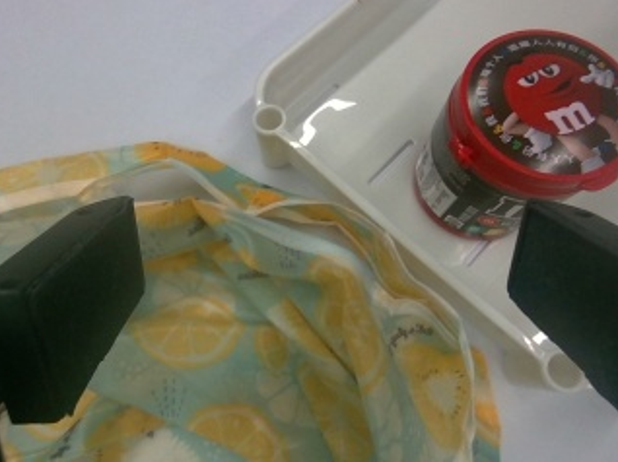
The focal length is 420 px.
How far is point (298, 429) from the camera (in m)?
0.18
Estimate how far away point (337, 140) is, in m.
0.24
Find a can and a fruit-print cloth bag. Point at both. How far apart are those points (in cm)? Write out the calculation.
Can: pixel (535, 129), depth ≈ 14.7 cm
Fruit-print cloth bag: pixel (290, 356), depth ≈ 18.5 cm
Difference in the image plane ≈ 12.5 cm
Depth difference = 18.5 − 14.7 = 3.8 cm
Straight-line distance = √(difference in the image plane² + depth difference²) = √(12.5² + 3.8²) = 13.1 cm
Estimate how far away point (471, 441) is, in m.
0.16
